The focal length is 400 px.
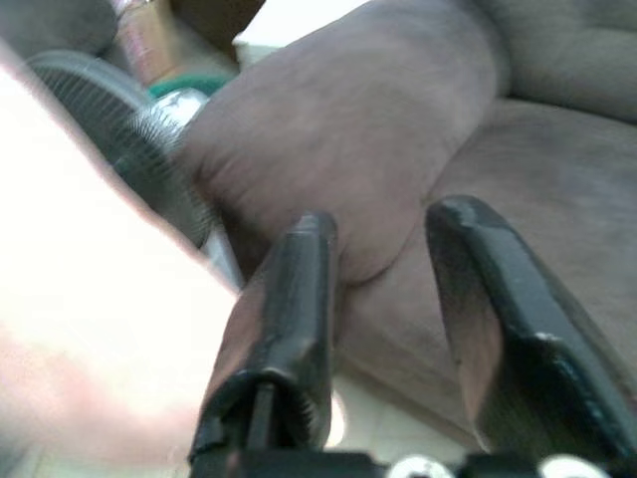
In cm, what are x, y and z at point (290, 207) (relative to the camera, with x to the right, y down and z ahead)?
(-2.7, -2.4, 39.3)

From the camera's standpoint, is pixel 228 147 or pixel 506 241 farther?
pixel 228 147

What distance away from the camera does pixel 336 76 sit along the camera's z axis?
463mm

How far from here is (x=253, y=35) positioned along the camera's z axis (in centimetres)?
102.6

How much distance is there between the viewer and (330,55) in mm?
491

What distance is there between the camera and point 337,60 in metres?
0.49

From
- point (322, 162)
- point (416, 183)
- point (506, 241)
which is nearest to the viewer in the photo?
point (506, 241)

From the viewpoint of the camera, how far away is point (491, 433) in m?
0.07

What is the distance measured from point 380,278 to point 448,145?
21.2 centimetres

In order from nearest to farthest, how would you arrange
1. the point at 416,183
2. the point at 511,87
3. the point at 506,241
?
the point at 506,241, the point at 416,183, the point at 511,87

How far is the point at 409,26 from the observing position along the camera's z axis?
593mm

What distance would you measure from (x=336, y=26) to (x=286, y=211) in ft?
1.06

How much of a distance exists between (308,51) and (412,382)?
0.43 meters

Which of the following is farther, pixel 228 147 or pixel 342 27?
pixel 342 27

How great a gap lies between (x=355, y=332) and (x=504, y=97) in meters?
0.54

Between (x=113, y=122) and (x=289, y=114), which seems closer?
(x=289, y=114)

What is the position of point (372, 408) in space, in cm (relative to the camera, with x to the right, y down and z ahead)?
(10.7, 34.5, 78.3)

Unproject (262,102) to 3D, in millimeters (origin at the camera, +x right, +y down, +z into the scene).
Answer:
(-58, -136, 421)

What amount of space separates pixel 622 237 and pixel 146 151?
630 millimetres

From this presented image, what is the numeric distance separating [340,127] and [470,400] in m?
0.37

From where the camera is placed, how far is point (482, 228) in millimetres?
72

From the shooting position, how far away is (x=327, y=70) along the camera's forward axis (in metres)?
0.47

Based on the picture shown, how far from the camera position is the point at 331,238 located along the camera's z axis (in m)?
0.08
